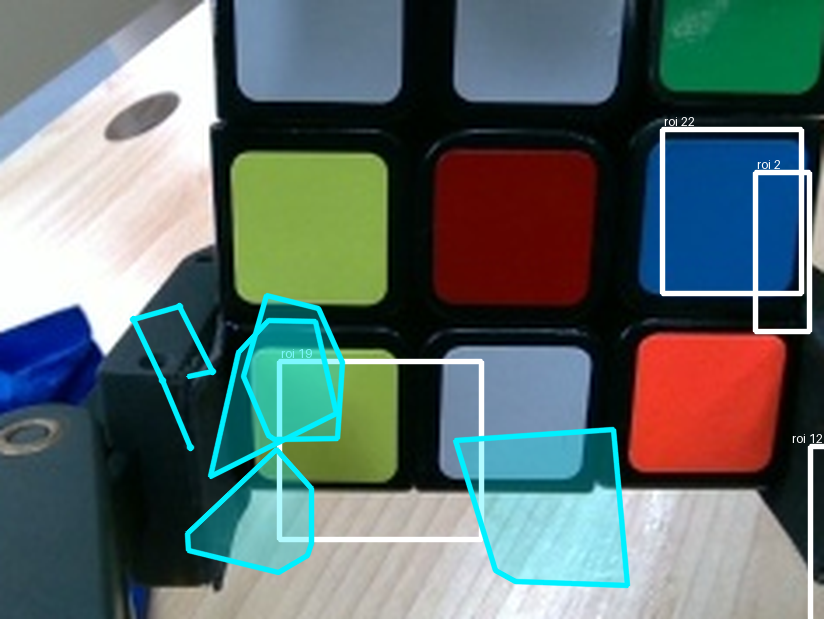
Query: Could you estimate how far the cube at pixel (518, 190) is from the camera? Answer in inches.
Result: 3
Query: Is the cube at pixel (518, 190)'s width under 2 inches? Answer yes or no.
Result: yes
